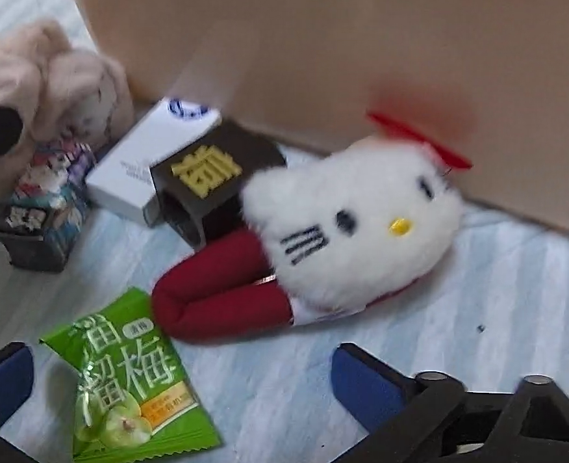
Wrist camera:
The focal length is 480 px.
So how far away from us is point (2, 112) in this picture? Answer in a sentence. The camera is 14 cm from point (2, 112).
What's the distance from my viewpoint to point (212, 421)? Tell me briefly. 15 cm, roughly.
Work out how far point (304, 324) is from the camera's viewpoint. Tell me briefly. About 17 cm from the camera.
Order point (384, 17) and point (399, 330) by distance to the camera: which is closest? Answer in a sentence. Point (384, 17) is closer.
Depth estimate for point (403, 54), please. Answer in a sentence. It's roughly 15 cm from the lens.
